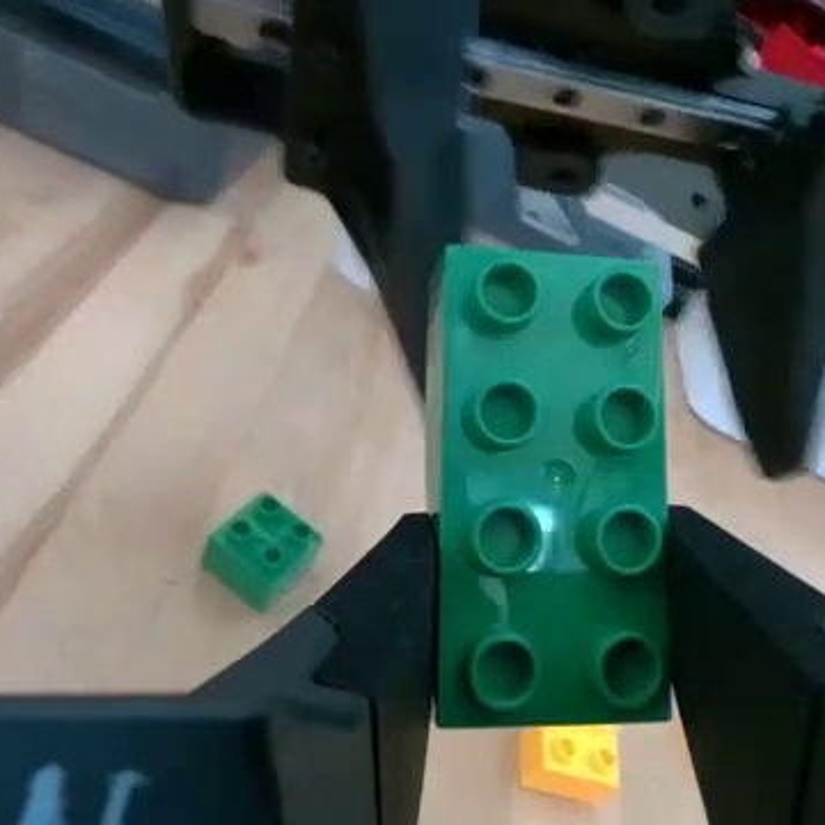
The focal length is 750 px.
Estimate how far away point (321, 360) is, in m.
0.364
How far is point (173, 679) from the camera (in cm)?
23.2
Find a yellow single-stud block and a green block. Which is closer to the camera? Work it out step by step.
Yellow single-stud block: at (569, 752), depth ≈ 25.2 cm
Green block: at (544, 379), depth ≈ 10.3 cm
Comparison: 10.3 < 25.2
Answer: green block
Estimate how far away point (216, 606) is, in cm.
25.5
